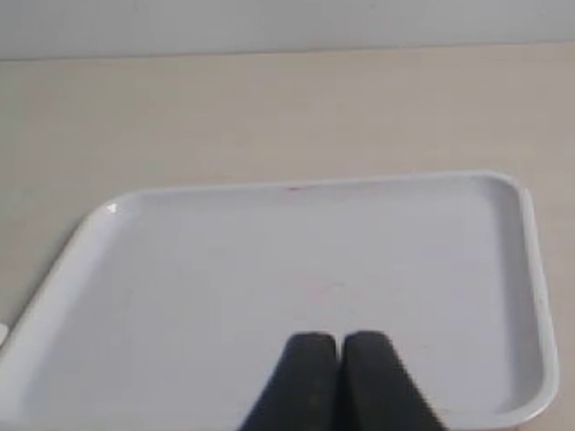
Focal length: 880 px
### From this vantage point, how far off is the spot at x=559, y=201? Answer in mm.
Close to 488 mm.

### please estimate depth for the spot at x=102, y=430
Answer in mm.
Maybe 391 mm.

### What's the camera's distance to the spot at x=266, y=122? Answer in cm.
Maybe 62.4 cm.

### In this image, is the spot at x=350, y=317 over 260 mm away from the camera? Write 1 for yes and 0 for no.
1

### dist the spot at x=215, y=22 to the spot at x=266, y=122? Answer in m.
Looks like 0.152 m.

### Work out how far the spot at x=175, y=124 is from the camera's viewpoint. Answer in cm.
64.5 cm or so.

